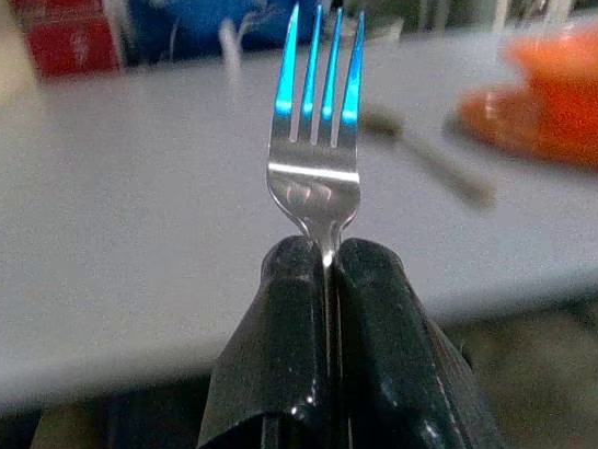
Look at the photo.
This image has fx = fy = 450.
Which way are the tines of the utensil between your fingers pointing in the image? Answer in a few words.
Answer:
Upward, away from the gripper
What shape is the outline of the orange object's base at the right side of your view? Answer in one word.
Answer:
Round
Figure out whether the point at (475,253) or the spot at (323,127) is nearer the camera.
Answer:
spot at (323,127)
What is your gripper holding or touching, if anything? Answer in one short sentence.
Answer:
My gripper is holding a silver fork by its handle.
